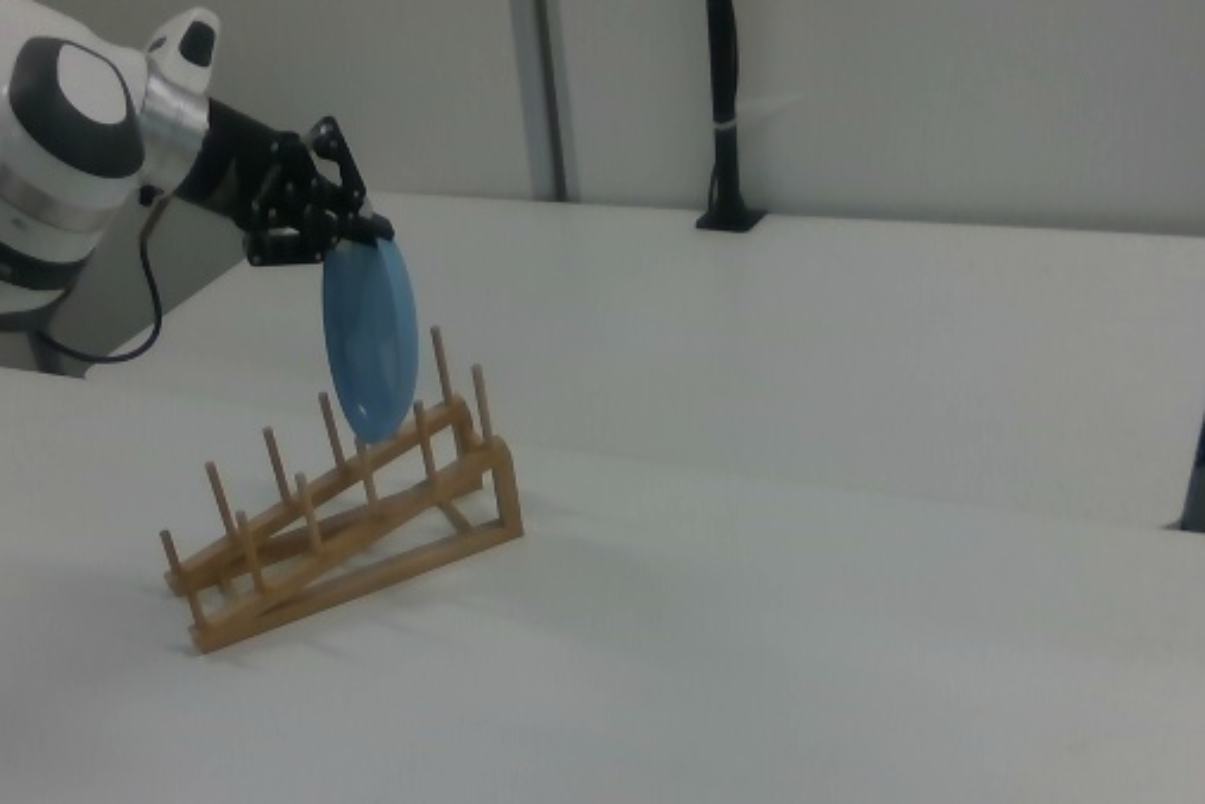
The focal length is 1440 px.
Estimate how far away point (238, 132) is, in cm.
102.5
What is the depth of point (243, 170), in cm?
102.8
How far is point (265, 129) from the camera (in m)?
1.05
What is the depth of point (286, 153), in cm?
105.5
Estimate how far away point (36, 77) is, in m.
0.88
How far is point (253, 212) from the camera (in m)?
1.08
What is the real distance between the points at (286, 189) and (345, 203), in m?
0.05
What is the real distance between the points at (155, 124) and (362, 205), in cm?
18.9
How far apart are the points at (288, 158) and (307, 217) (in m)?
0.05
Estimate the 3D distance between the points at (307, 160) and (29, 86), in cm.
23.7
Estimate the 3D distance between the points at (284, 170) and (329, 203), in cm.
4.4
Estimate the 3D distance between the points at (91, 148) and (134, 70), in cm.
12.2
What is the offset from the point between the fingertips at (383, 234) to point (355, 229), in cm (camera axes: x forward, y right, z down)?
-1.9, -2.1, 0.0
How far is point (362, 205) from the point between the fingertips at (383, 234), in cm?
3.7
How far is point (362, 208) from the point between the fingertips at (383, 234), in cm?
3.8
